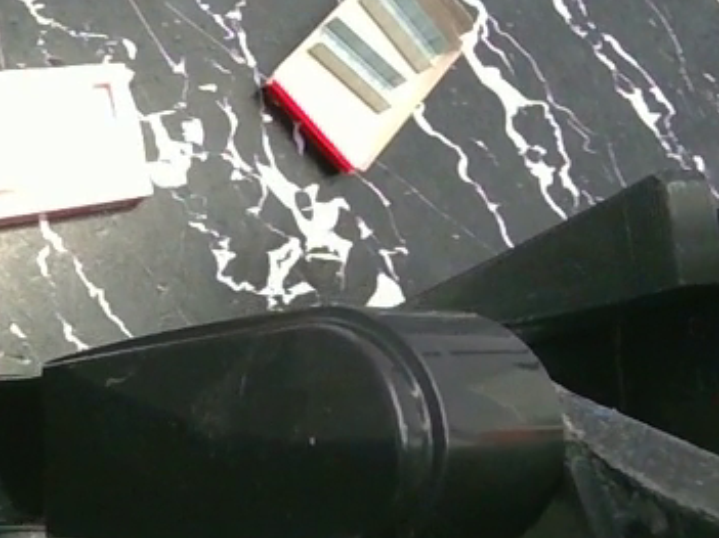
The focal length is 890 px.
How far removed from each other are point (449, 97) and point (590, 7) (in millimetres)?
89

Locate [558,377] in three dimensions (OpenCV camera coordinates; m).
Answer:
(0.046, 0.026, 0.225)

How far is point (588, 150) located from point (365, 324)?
27.3 centimetres

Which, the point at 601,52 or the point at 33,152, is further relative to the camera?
the point at 601,52

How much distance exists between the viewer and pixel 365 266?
0.933ft

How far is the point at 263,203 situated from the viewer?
267 mm

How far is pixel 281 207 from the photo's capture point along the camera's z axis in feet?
0.889

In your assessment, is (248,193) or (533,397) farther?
(248,193)

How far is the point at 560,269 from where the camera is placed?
7.69 inches

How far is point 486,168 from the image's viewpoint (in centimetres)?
32.0

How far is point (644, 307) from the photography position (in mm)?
194

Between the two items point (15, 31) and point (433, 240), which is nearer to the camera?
point (15, 31)

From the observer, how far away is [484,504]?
97 mm

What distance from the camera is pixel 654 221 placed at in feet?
0.576

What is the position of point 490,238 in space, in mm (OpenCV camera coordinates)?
(43, -11, 315)

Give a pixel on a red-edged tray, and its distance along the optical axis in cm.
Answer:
(369,62), 29.1 cm

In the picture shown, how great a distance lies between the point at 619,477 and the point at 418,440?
0.73 inches

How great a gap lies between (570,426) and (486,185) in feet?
0.728
